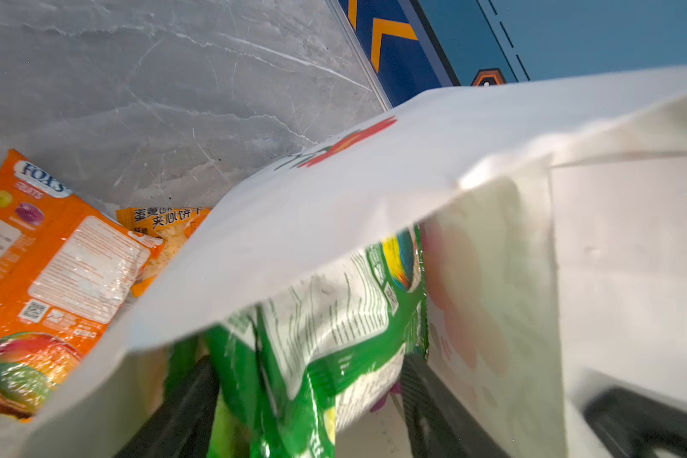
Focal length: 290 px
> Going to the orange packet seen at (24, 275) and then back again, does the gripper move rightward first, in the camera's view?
no
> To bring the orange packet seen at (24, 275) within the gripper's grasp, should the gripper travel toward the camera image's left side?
yes
